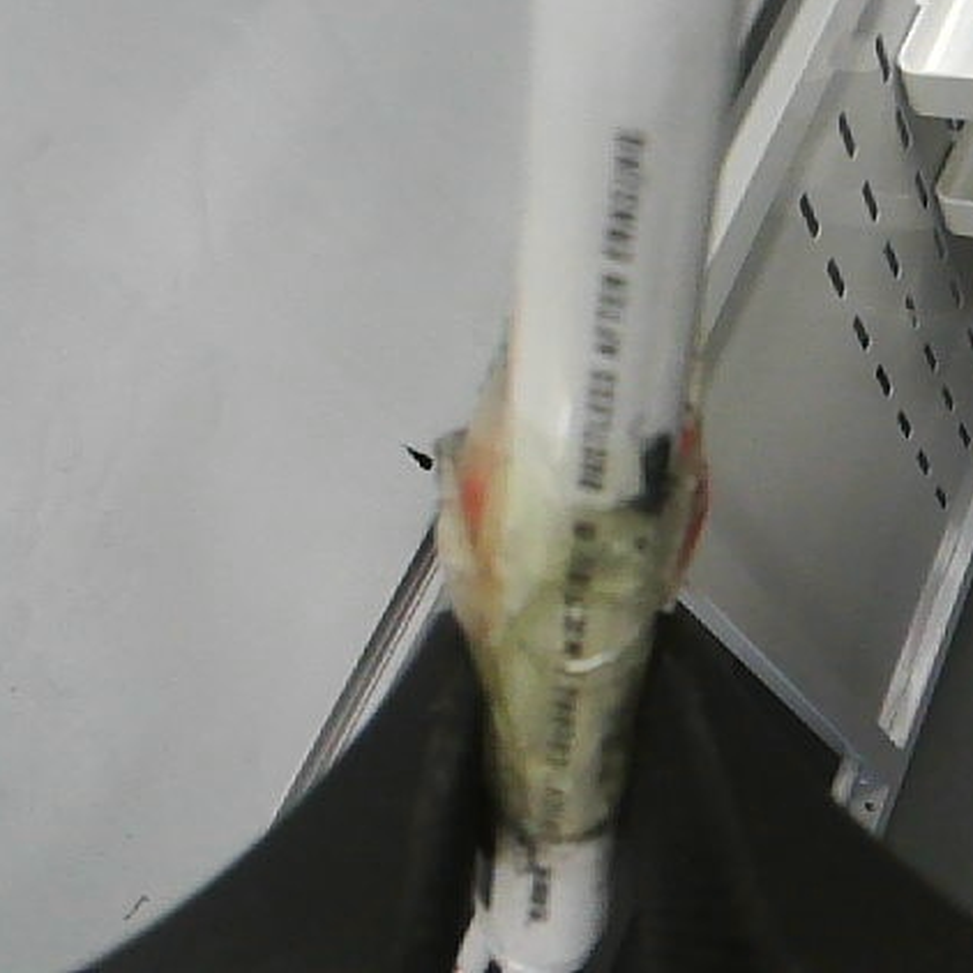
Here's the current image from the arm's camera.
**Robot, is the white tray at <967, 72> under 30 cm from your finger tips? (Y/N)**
N.

